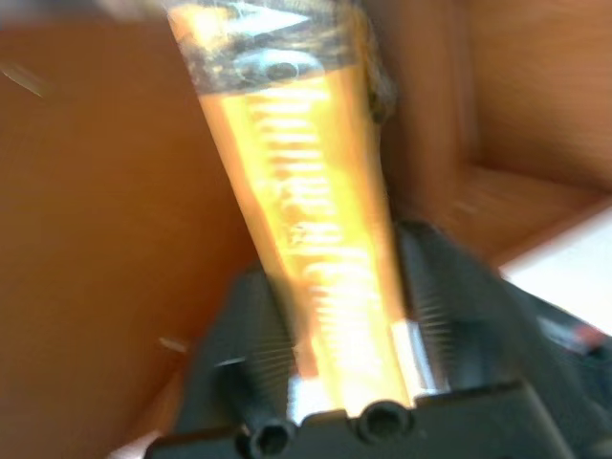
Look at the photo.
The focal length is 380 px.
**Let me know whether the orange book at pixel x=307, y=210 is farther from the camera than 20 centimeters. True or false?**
false

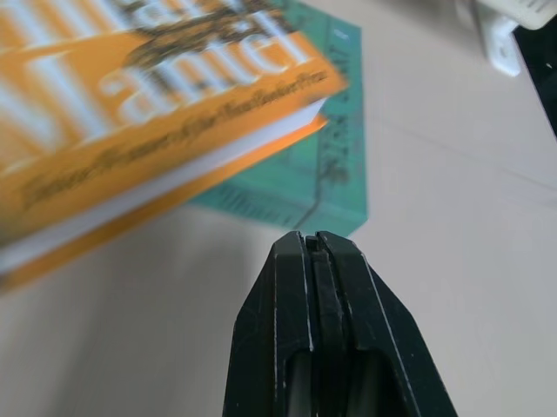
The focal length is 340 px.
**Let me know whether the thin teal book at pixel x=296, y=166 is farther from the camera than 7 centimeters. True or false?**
true

